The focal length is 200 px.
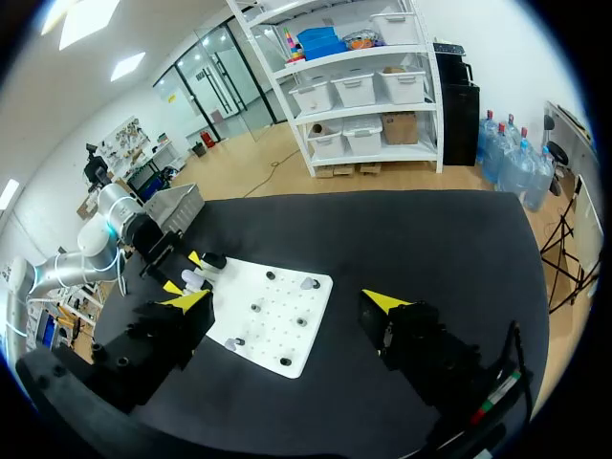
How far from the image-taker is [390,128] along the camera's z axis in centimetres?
135.4

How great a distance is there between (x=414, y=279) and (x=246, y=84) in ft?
12.496

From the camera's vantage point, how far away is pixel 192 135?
13.549 ft

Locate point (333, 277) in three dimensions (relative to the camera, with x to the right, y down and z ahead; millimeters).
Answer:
(59, 82, 293)

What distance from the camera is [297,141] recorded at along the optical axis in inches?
63.62

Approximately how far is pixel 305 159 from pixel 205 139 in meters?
3.402

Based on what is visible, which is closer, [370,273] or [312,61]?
[370,273]

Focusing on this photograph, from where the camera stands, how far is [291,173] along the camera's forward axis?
2.060 metres

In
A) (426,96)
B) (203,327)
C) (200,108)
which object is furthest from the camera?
(200,108)

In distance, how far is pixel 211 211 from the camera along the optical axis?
56.6 centimetres

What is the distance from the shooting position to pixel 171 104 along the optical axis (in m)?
3.508

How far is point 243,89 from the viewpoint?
2.970 m

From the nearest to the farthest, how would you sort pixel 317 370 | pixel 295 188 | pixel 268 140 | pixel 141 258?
pixel 317 370
pixel 141 258
pixel 295 188
pixel 268 140

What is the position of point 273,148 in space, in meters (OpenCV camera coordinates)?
(-0.275, -1.034, 2.672)

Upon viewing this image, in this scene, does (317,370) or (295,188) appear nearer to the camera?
(317,370)

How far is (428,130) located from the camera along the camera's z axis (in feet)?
4.690

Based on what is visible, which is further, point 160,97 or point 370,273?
point 160,97

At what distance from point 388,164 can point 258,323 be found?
1706 millimetres

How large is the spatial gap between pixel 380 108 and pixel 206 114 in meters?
3.906

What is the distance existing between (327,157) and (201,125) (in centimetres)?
368.8

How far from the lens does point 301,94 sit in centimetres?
127.4

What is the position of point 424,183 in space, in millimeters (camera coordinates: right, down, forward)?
(995, -306, 1295)

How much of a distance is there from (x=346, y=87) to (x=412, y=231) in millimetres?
1261
